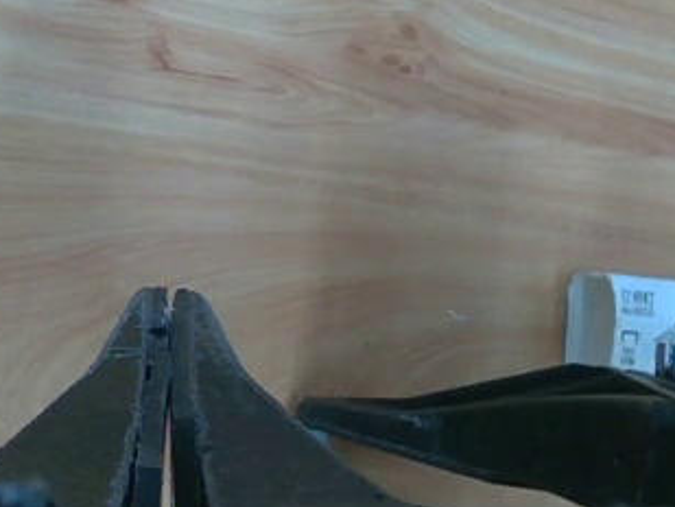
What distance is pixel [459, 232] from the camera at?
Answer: Somewhere near 293 millimetres.
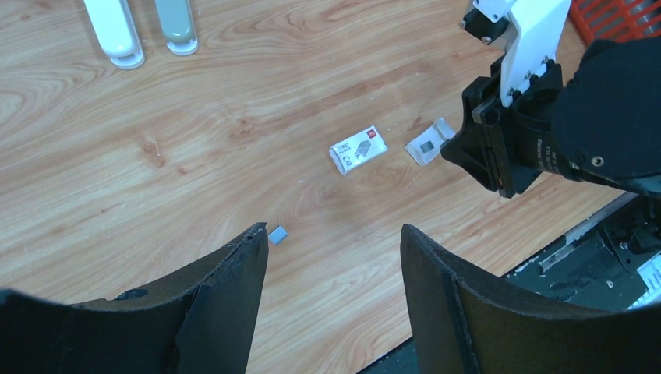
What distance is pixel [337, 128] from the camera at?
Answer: Somewhere near 371 millimetres.
